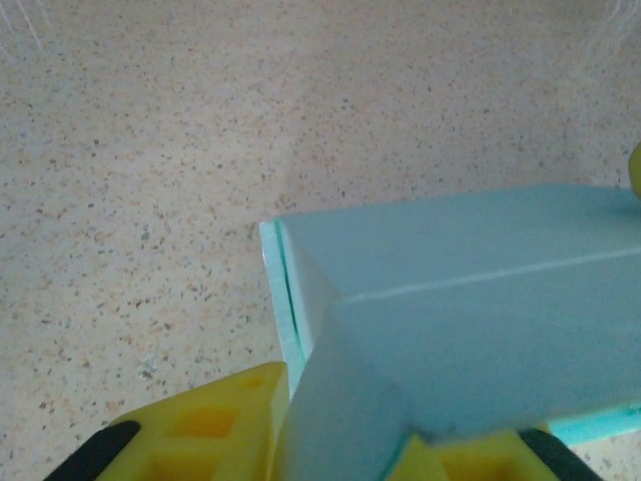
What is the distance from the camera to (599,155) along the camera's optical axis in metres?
0.28

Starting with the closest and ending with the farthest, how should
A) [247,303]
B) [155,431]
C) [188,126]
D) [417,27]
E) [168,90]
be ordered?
[155,431] < [247,303] < [188,126] < [168,90] < [417,27]

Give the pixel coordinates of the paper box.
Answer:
[451,302]

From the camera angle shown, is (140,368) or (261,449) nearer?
(261,449)

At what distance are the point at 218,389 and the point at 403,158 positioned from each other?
0.698ft

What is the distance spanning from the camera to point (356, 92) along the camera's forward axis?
29.6 cm

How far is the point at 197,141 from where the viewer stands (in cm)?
25.0

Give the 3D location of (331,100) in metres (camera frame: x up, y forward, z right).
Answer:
(0.103, 0.287, 0.008)

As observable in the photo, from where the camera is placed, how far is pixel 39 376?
16.0 cm

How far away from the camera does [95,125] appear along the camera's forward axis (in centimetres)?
25.0

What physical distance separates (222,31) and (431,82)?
181mm

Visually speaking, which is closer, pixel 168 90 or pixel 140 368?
pixel 140 368

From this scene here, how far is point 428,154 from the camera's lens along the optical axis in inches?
10.28

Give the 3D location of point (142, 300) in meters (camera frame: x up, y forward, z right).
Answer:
(-0.028, 0.184, -0.084)

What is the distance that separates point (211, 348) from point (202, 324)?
1.3 centimetres

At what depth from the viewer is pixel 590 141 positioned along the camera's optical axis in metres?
0.29

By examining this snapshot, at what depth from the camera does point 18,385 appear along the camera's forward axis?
0.517ft

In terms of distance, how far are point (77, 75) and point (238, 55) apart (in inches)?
4.67
